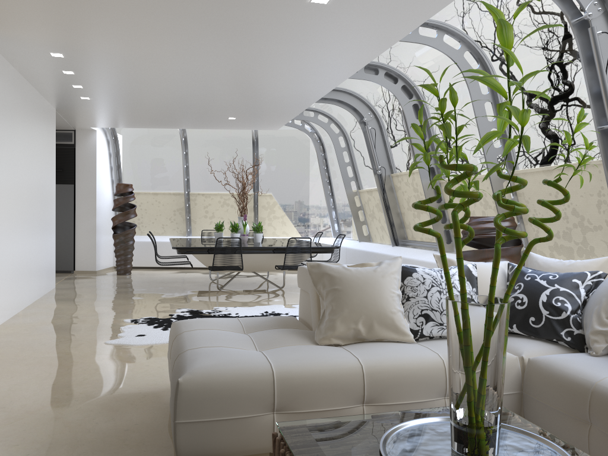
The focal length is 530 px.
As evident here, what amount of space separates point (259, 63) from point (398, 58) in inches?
75.0

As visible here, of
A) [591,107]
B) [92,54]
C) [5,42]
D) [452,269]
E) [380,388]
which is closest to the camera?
[380,388]

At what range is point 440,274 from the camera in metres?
3.28

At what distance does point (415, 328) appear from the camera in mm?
3119

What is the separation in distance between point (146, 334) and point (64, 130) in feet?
22.9

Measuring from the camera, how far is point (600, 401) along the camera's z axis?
2.37m

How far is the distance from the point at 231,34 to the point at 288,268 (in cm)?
356

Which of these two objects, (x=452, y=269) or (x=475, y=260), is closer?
(x=452, y=269)

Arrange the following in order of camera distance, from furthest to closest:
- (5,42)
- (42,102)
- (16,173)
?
(42,102) → (16,173) → (5,42)

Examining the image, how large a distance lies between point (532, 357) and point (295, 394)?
4.48 feet

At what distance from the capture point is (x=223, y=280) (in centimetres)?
981

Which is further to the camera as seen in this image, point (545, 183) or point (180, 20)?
point (180, 20)

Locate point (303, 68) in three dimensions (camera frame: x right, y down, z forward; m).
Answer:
(0.00, -1.83, 6.03)

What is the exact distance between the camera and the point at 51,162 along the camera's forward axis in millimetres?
8245

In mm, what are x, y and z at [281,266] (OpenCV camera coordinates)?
(-342, 572, 7867)

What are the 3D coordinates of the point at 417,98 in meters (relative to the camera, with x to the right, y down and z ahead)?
(1.54, -1.76, 7.18)

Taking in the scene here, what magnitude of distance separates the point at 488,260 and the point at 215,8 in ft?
10.6

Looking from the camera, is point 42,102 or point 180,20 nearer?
point 180,20

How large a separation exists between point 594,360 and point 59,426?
2911 mm

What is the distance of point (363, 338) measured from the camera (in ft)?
10.0

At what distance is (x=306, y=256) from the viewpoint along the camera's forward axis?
7528 millimetres

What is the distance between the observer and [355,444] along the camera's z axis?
1.81 metres

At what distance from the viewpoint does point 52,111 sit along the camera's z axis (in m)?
8.31
